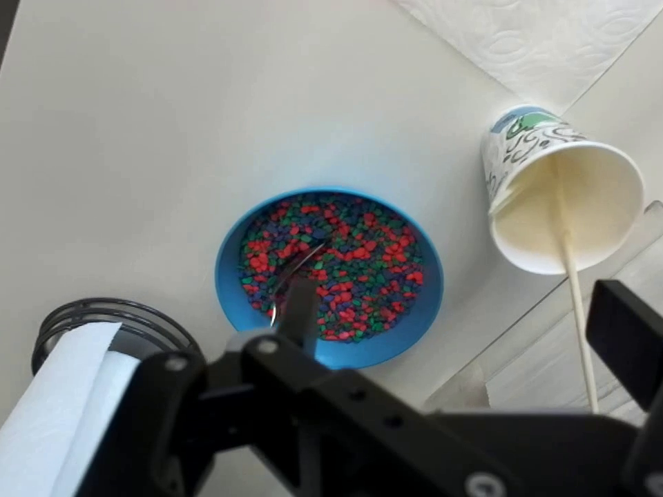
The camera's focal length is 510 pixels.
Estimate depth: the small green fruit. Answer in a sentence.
There isn't a small green fruit in this view.
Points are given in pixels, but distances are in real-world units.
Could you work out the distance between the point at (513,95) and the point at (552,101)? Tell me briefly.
About 3.0 cm apart.
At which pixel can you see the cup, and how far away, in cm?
(507,155), 30.7 cm
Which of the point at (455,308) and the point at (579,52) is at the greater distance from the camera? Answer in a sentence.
The point at (455,308) is the farther one.
